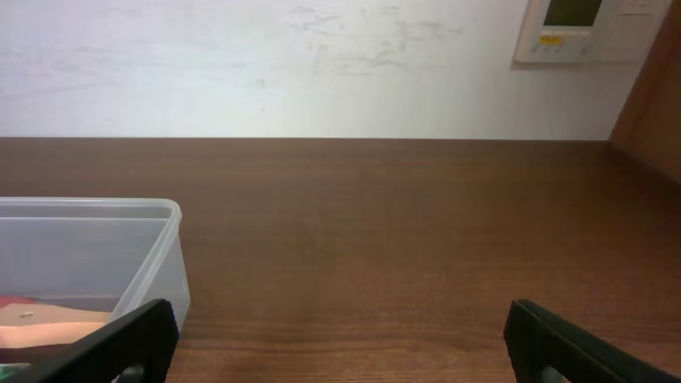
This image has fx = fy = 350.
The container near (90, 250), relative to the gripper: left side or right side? Left.
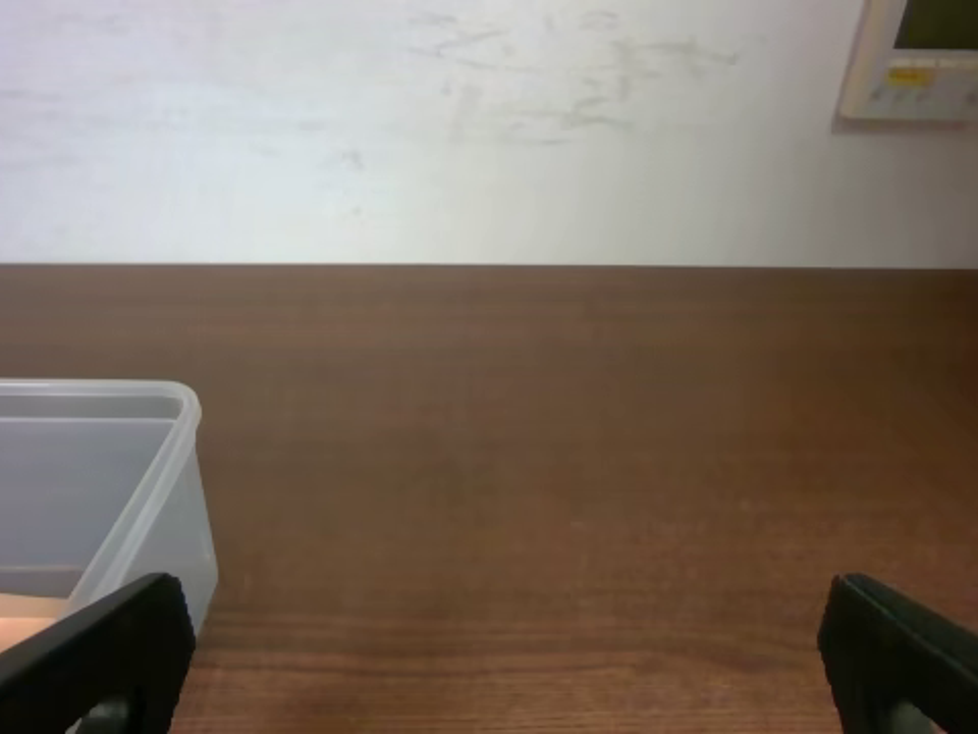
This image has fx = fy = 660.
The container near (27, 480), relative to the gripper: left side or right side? Left.
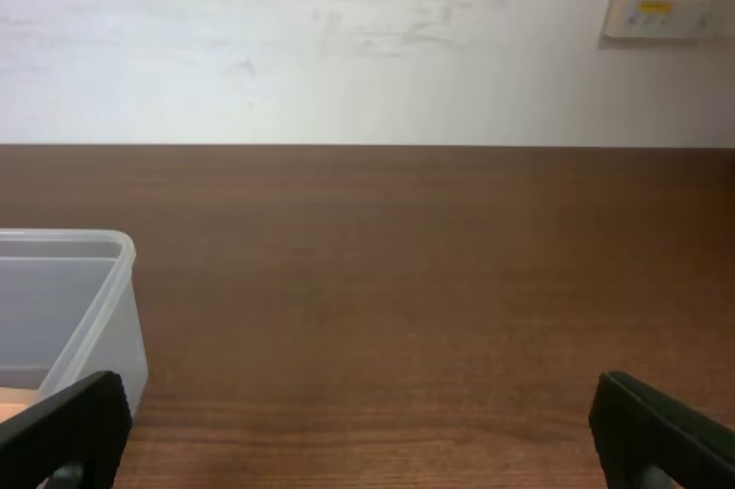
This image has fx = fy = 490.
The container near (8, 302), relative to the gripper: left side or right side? Left.
